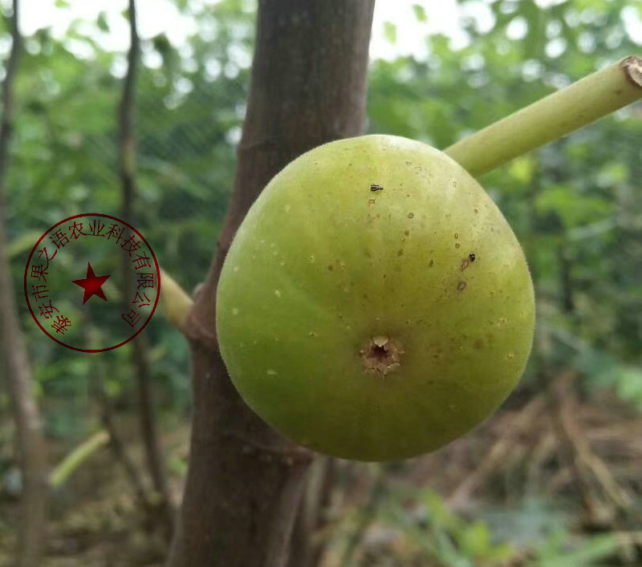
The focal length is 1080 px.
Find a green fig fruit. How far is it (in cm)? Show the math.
Position in the image: (373, 301)
Edge pixels: (373, 458), (375, 135)
Size in pixels = sqrt((375 - 373)^2 + (458 - 135)^2) = 323 px
Physical size: about 5.4 cm
Distance from the camera = focal length * physical size / size in pixels = 1080 * 5.4 / 323 = 18.1 cm
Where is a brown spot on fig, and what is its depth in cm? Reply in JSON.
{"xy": [381, 354], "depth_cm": 18.3}
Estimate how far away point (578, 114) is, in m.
0.192
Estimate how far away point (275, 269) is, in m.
0.181
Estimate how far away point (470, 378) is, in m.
0.182
